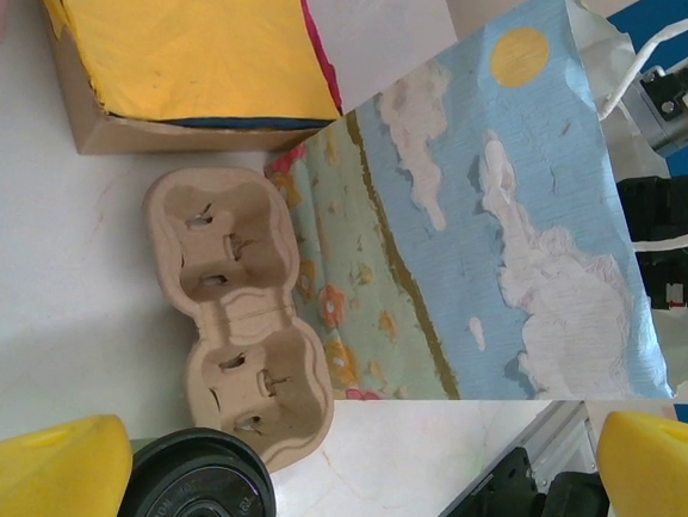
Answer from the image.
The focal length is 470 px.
Does point [312, 272] lie beyond 18 cm of the camera?
Yes.
Straight-line distance, point [628, 245] to point [118, 154]? I need it in cm. Number only.
32.5
What is the depth value of point [239, 197]? I need it in cm. Number only.
35.4
Need the closer of point [628, 245] and point [487, 412] to the camera.
point [628, 245]
I want to know how far point [129, 179] is from the camera. I need it in cm. Number only.
33.8
Determine whether point [118, 154] is positioned at a distance of less than 80 cm from the camera.
Yes.
